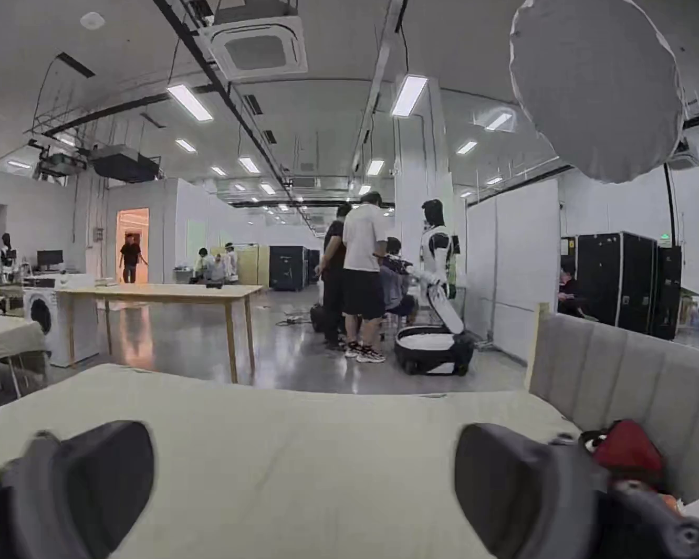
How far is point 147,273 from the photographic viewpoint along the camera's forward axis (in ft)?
20.780

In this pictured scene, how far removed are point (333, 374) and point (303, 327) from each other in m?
1.836

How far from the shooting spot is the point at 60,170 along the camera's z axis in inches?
178.87

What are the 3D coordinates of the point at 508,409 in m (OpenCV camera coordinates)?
(0.606, 0.468, 0.949)

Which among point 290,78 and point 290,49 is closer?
point 290,49

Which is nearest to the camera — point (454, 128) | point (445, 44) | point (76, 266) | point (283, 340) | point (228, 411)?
point (228, 411)

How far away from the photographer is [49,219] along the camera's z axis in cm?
457.1

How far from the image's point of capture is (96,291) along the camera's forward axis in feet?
5.783

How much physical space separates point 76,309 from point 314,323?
2.822 metres

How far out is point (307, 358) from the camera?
2.918m

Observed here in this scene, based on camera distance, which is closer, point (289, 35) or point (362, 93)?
point (289, 35)

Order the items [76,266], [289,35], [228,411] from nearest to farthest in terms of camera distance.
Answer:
[228,411] < [289,35] < [76,266]

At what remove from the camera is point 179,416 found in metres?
0.793

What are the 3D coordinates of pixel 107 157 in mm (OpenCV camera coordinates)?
(-5104, -2760, 4617)

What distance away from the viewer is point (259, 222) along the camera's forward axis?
8.447 metres

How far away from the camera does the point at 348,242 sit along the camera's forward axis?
9.344 ft

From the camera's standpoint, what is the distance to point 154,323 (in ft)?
13.356

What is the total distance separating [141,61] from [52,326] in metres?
5.153

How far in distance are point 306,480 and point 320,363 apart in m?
2.231

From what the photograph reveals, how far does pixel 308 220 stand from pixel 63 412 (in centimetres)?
820.5

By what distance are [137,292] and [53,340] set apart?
1.151 meters

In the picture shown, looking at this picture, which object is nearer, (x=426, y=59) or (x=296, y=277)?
(x=426, y=59)

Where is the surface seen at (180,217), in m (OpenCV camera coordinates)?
(-4.119, -1.584, 6.458)
